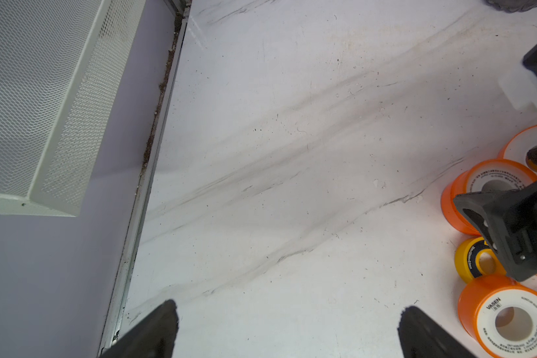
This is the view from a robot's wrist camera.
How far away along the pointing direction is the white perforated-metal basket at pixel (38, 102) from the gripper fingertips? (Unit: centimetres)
10.6 cm
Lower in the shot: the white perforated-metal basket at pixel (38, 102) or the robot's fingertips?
the robot's fingertips
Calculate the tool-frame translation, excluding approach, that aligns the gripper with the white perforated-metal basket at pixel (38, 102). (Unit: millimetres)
185 mm left; 72 mm up
